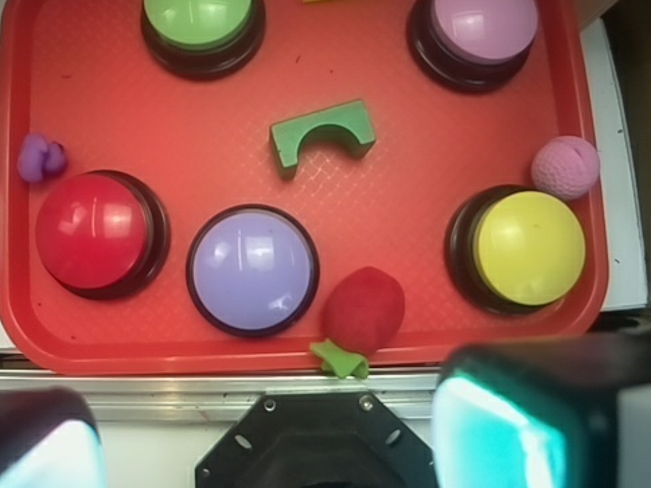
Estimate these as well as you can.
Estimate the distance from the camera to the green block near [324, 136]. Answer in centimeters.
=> About 29.7 centimeters.
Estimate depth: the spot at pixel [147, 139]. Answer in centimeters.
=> About 29.9 centimeters from the camera.
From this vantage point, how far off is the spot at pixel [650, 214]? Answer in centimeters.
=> That's 34.7 centimeters.
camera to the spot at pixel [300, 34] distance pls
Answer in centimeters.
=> That's 32.0 centimeters.
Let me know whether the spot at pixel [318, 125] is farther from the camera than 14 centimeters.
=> yes
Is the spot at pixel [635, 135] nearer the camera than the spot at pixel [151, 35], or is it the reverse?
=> The spot at pixel [151, 35] sits closer.
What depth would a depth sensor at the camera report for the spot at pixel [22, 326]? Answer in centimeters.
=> I'd say 26.7 centimeters.
